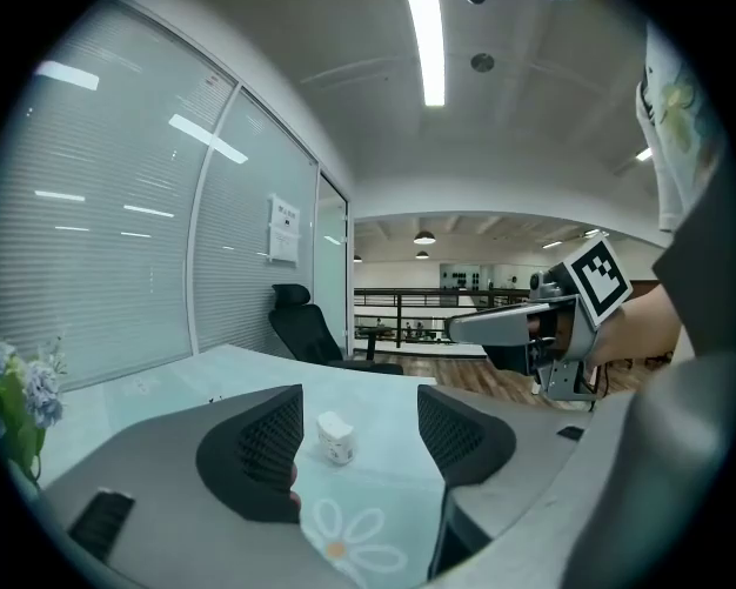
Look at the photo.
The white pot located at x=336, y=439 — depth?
Somewhere near 9.0 inches.
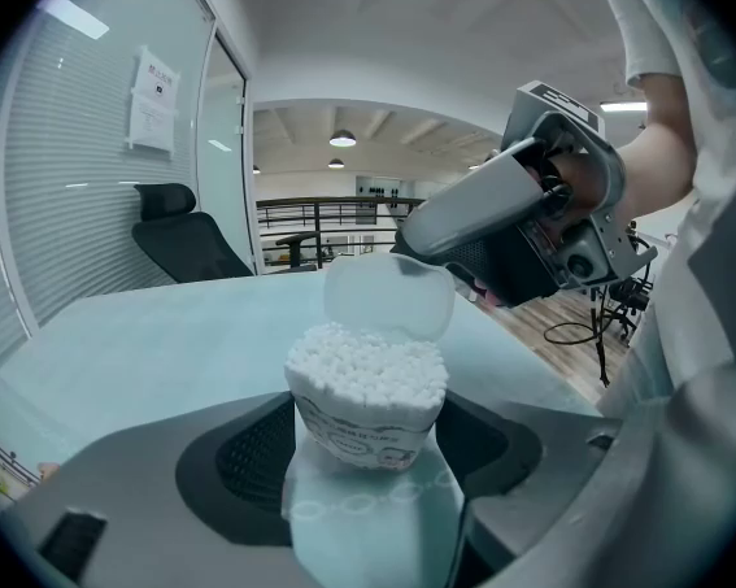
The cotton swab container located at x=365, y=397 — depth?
Somewhere near 2.8 inches.
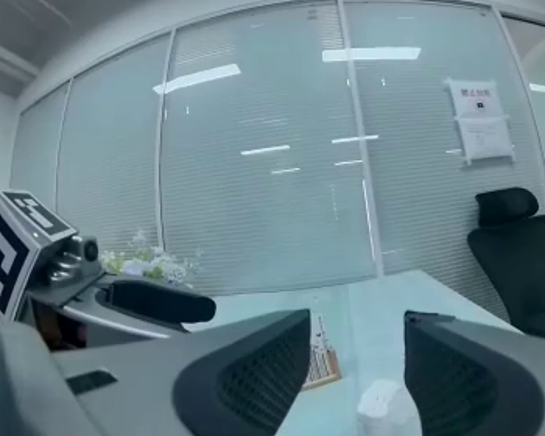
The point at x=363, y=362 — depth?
Somewhere near 17.0 inches.
